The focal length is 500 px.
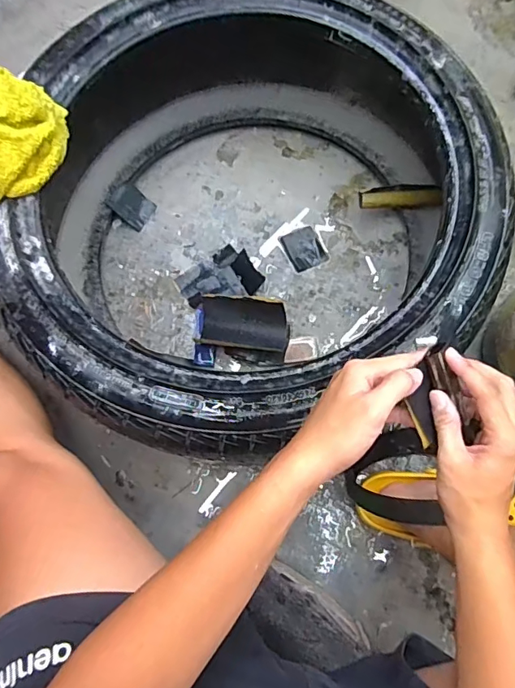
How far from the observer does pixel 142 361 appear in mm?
559

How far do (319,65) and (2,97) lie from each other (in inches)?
20.88

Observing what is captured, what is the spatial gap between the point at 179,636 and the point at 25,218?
508 millimetres

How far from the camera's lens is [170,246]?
86.9 cm

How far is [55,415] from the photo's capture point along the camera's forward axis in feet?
2.586

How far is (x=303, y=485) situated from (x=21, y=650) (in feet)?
1.005

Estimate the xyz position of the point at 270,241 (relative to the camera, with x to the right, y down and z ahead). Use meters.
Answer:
(0.023, -0.178, 0.863)

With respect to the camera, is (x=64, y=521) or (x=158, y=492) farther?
(x=158, y=492)

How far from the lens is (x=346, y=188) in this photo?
883 mm

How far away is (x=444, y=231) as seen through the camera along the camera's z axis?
0.587 meters

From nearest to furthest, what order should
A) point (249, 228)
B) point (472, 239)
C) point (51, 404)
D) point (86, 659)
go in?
point (86, 659), point (472, 239), point (51, 404), point (249, 228)

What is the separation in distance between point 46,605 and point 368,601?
0.439 metres

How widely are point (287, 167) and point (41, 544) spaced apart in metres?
0.716

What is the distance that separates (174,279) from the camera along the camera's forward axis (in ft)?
2.793

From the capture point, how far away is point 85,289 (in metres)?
0.812

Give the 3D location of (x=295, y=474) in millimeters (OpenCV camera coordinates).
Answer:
(27, 92, 347)

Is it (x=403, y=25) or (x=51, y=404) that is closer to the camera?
(x=403, y=25)

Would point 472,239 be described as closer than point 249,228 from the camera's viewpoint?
Yes

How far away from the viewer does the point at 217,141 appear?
926 mm

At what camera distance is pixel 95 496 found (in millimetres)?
545

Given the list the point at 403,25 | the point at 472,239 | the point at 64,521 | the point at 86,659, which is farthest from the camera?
the point at 403,25

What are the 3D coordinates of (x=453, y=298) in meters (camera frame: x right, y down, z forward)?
(0.220, -0.051, 0.544)

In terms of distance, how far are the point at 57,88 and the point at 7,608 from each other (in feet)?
2.011
